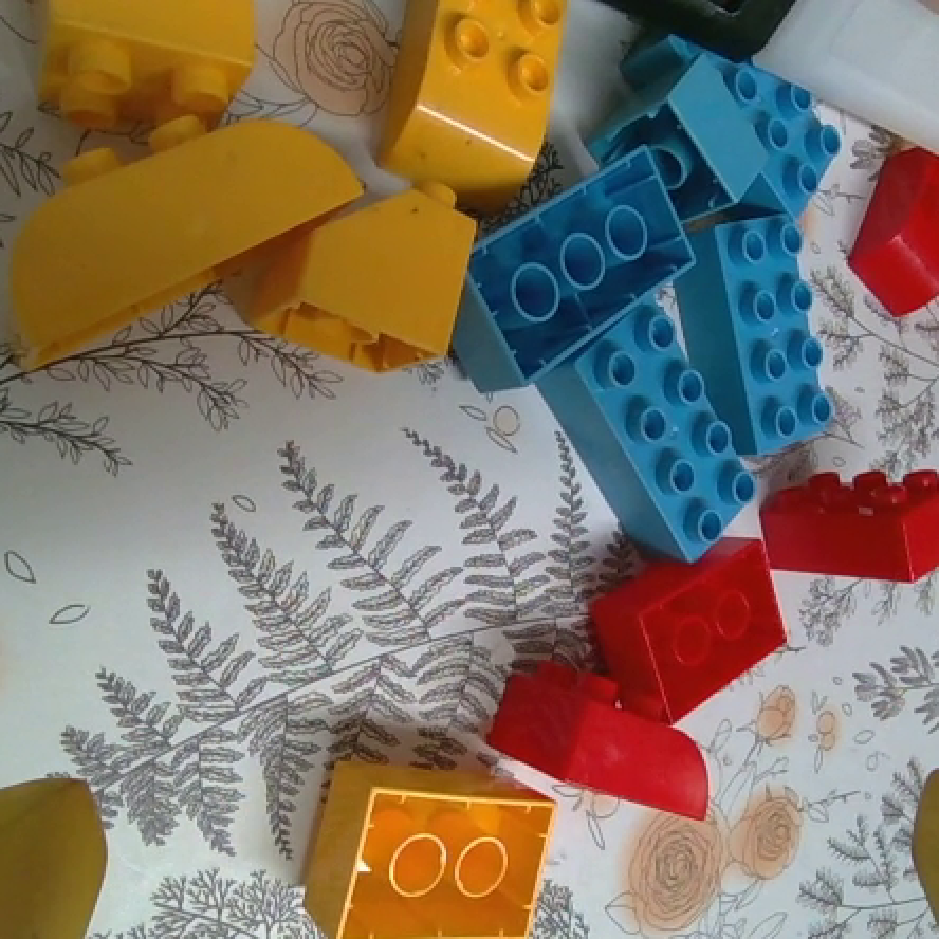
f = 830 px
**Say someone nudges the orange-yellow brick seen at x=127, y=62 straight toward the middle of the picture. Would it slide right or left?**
right

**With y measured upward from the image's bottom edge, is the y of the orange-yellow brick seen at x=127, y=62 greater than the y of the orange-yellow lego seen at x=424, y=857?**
yes

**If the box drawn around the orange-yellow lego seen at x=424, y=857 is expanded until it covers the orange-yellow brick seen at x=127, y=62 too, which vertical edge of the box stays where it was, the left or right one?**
right

